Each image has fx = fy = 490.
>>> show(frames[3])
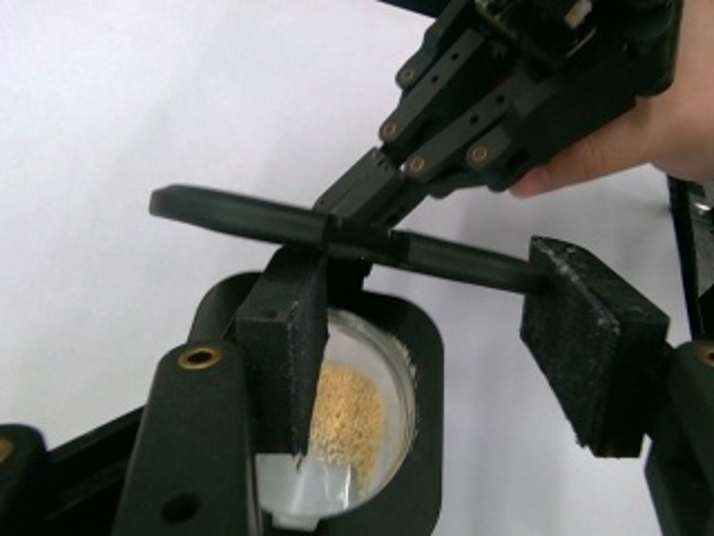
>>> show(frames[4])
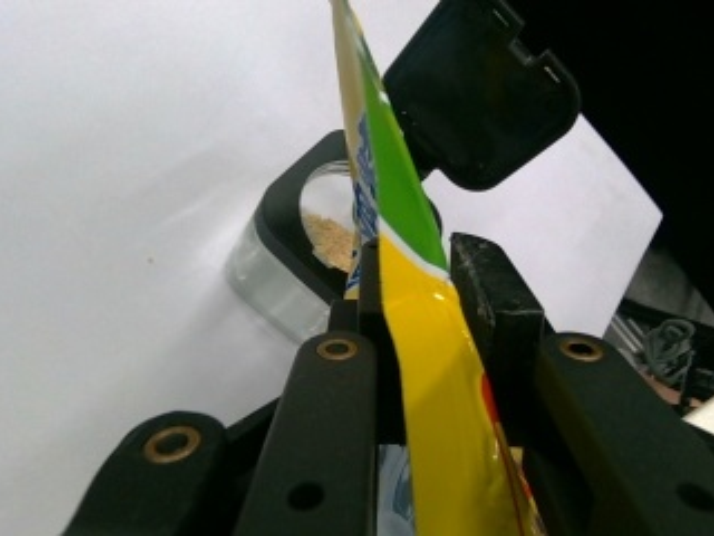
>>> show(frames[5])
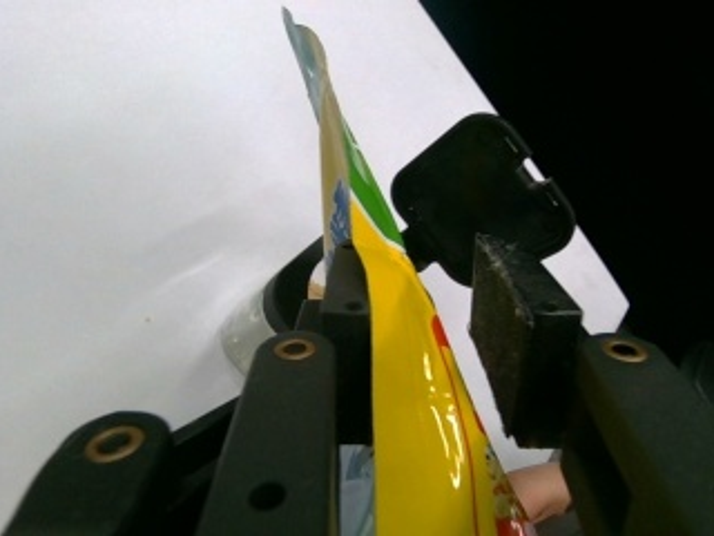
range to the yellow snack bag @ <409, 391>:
8.0 centimetres
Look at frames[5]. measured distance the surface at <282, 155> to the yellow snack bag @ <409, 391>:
28.0 centimetres
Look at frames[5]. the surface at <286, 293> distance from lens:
21.4 centimetres
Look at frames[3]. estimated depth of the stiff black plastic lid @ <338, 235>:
8.8 centimetres
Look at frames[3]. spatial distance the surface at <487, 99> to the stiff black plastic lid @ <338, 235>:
9.4 centimetres
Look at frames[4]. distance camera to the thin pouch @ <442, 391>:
7.4 centimetres
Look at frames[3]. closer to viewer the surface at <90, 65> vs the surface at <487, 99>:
the surface at <487, 99>
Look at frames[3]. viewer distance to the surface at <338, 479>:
19.9 centimetres
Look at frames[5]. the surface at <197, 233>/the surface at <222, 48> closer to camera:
the surface at <197, 233>
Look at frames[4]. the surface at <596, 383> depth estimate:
6.7 centimetres
